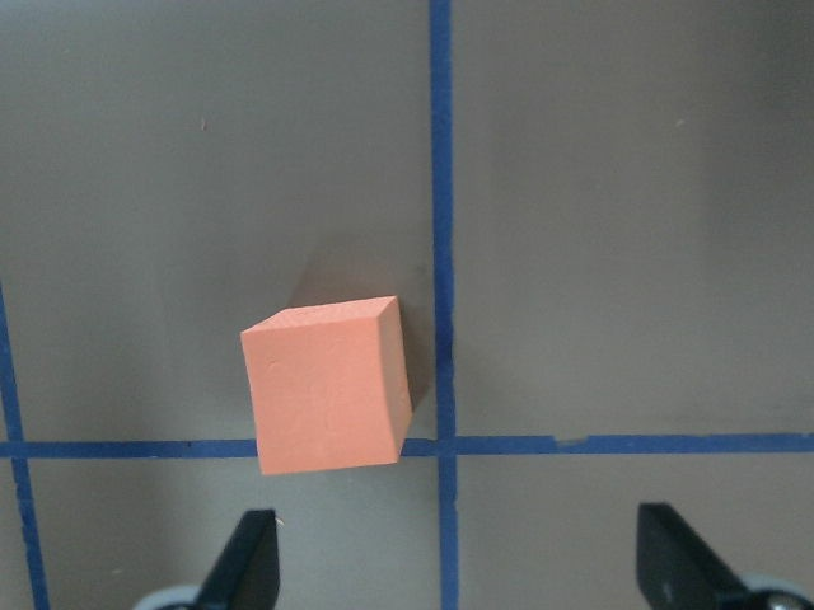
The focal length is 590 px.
### the move, not forward, that aims the claw at the orange block? Reply in plain English.
1.8 inches to the left and 1.0 inches up, then it's aligned.

### Report the distance the orange block lies ahead of the fingertips along the gripper's heading. Reply in plain English.
3.1 inches.

